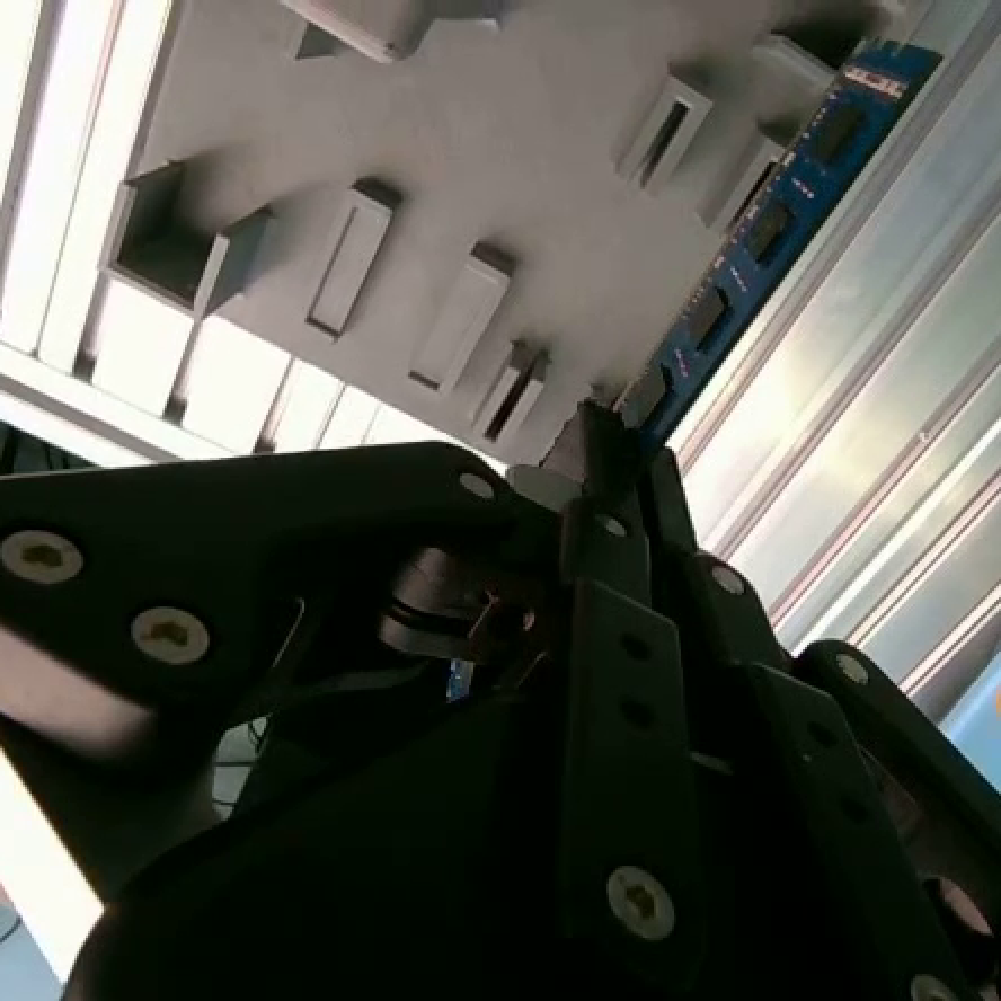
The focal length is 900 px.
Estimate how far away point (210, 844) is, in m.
0.064
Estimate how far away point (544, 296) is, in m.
0.336
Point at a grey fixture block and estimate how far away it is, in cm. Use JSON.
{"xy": [677, 113], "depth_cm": 28.5}
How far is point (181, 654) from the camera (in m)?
0.074
